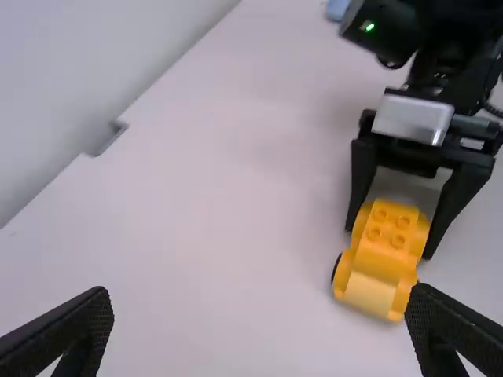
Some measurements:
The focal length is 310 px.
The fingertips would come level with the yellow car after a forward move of four inches.
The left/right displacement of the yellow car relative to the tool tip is three inches to the right.
